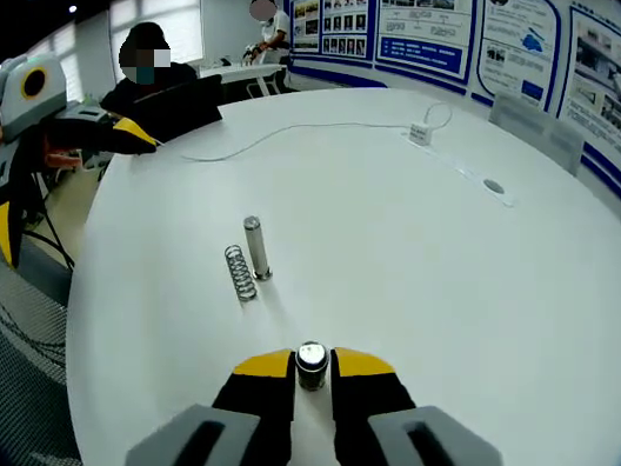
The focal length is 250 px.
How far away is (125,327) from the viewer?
0.16m

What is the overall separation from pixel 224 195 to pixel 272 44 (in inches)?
97.69

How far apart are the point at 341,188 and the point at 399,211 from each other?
2.97 inches

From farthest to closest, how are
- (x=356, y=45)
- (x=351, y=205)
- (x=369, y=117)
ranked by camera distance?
(x=356, y=45)
(x=369, y=117)
(x=351, y=205)

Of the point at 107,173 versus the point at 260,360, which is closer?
the point at 260,360

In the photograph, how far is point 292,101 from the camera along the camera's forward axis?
643 millimetres

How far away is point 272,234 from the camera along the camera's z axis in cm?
23.9

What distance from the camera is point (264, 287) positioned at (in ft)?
0.64

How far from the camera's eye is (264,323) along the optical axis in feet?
0.56

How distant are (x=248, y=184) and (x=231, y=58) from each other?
4525mm

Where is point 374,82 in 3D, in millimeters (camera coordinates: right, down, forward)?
(744, -1761, 2461)

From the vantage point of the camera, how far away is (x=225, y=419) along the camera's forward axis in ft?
0.16

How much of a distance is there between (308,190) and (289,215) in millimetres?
53

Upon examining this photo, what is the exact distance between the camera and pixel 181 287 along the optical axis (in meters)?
0.19

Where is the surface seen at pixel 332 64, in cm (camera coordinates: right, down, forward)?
(29.8, -239.7, 292.7)

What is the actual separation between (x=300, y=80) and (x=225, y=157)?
170.46 inches

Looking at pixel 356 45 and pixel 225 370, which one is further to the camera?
pixel 356 45

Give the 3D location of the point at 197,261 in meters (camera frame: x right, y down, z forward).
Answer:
(-0.105, 0.027, 0.213)

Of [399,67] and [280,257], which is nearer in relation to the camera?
[280,257]

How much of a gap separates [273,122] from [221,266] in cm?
39.1

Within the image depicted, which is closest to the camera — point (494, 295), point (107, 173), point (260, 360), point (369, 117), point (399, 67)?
point (260, 360)

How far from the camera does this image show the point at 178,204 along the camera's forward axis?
0.919 feet

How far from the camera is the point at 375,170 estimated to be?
336 millimetres
